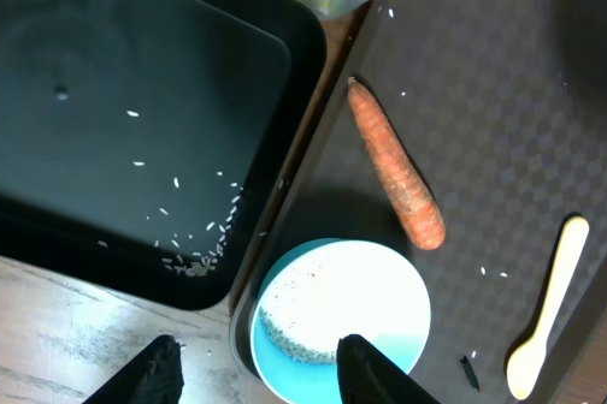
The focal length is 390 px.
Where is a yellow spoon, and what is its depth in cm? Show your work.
Pixel: (526, 358)
Endpoints: (513, 394), (581, 218)
Span in the image = sqrt((581 - 513)^2 + (394 - 218)^2) = 189 px
Actual span ≈ 15.9 cm
Depth = focal length * actual span / span in the image = 390 * 15.9 / 189 = 32.8 cm
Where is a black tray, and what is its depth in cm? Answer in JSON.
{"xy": [34, 94], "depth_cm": 23.0}
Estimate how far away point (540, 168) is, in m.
0.300
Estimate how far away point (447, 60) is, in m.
0.269
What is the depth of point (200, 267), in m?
0.271
